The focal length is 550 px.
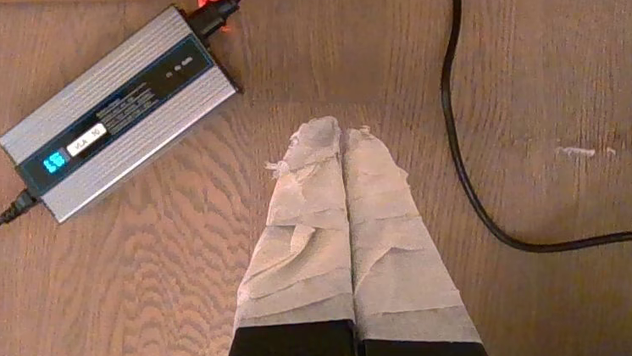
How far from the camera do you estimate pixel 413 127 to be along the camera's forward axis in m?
0.560

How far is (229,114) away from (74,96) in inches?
5.81

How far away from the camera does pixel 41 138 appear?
496 mm

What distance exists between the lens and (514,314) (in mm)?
584

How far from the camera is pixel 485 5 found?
0.551 metres

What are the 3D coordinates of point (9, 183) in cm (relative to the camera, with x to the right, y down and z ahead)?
(-31.9, 0.6, 55.1)

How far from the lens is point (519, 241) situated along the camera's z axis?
57.5cm

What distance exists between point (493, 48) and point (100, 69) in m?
0.381

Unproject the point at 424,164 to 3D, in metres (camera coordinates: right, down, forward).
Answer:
(0.108, -0.014, 0.564)

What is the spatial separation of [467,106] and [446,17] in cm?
9.1

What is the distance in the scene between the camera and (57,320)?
1.861ft

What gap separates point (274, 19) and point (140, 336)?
1.169 feet

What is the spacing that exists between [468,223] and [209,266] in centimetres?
26.8

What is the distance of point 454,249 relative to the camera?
1.883 feet

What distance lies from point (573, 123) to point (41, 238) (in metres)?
0.557

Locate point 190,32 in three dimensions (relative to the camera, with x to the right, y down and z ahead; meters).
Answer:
(-0.116, -0.132, 0.491)

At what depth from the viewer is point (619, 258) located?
0.583 metres

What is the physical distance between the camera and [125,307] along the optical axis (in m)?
0.568
